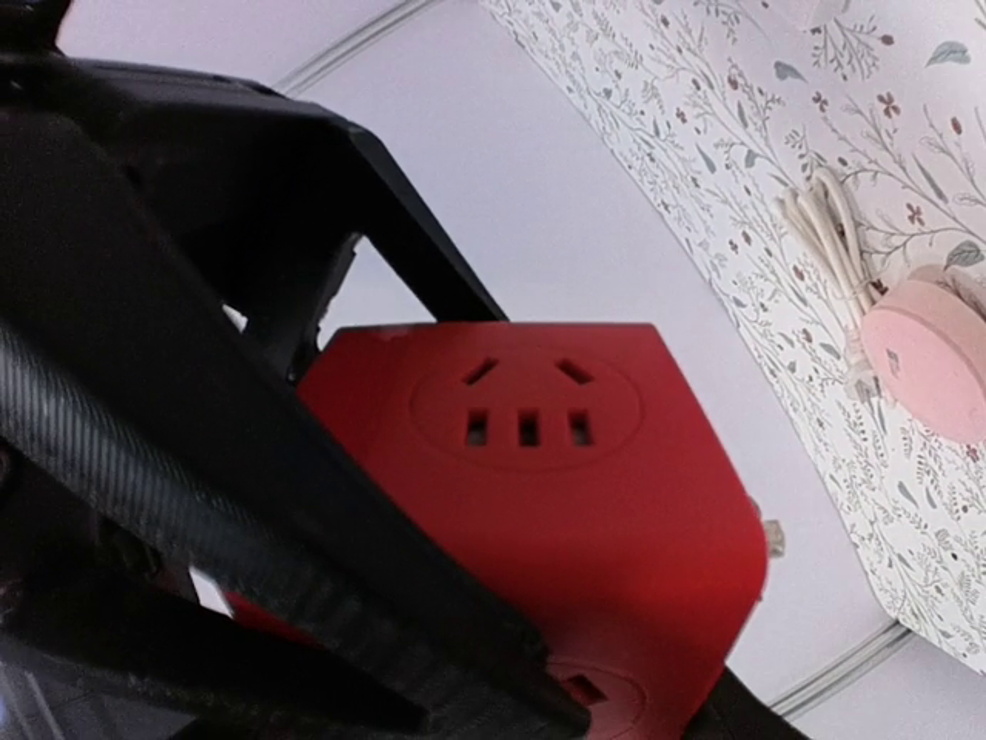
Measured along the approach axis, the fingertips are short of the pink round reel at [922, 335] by 12.8 cm.
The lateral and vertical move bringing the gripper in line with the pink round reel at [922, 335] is 21.7 cm to the right and 1.4 cm up.
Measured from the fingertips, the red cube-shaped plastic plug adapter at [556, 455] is 5.8 cm away.
